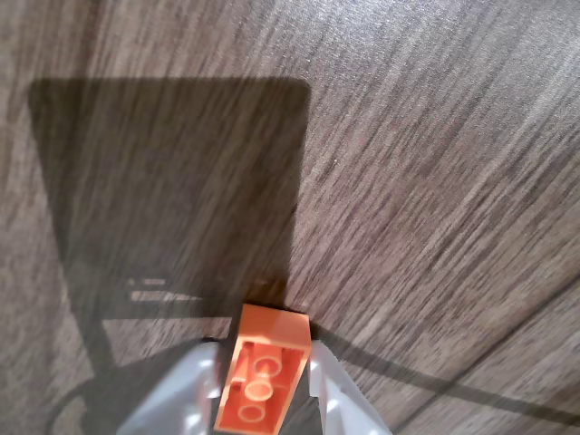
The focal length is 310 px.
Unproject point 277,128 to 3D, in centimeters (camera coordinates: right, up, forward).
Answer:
(0.3, 2.5, 7.1)

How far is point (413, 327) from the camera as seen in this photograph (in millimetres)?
91

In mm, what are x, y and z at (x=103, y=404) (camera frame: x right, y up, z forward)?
(-55, -57, 109)

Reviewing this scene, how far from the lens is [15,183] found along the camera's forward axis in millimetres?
78

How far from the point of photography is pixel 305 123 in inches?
2.75

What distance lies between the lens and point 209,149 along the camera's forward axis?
0.07 meters

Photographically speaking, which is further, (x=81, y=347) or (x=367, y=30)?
(x=81, y=347)

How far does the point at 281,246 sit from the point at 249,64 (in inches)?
1.66

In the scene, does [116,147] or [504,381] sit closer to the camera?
[116,147]

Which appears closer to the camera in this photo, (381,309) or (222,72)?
(222,72)

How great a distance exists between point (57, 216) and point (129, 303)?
3.0cm

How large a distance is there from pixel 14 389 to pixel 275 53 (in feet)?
0.44

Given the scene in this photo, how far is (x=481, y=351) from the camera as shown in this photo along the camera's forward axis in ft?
0.31

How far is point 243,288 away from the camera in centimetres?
8.8

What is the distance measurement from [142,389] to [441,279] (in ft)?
0.32

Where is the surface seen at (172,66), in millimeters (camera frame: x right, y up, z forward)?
(-19, 36, 66)

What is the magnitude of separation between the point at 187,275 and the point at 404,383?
0.248ft

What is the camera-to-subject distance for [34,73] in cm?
6.8

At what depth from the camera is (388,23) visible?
62 mm

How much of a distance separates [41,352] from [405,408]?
11.9 cm

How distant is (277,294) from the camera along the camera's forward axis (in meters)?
0.09
